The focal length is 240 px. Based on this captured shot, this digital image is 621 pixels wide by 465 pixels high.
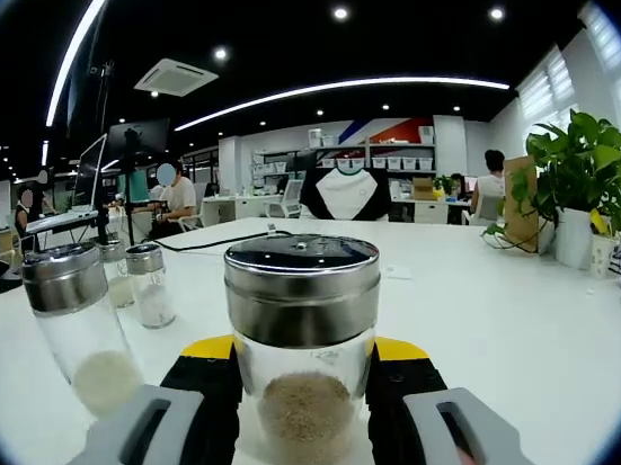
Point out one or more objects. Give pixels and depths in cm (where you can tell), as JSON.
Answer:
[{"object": "white table", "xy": [509, 333]}, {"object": "seasoning bottle", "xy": [302, 350], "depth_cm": 6.5}]

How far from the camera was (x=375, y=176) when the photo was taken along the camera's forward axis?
117.2 centimetres

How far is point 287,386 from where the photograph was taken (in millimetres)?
68

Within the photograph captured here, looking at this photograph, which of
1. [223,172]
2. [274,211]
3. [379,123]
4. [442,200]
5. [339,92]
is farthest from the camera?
[223,172]

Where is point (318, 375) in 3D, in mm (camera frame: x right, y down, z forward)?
(3, 46, 67)

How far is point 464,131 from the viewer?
378.3 cm

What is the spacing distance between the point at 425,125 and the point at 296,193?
128.16 inches

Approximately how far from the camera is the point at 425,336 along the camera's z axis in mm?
203

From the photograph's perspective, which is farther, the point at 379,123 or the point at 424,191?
the point at 379,123

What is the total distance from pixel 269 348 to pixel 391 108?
17.374ft

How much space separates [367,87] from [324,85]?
1185 millimetres

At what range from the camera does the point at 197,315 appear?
0.825ft

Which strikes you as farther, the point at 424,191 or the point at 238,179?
the point at 238,179

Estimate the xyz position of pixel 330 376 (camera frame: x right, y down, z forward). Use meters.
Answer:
(0.007, 0.048, 0.068)

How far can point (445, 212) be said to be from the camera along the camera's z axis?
89.67 inches

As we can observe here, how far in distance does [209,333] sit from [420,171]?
469.8 cm

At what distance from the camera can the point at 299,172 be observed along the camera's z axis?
12.217 ft

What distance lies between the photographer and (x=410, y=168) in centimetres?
423.4
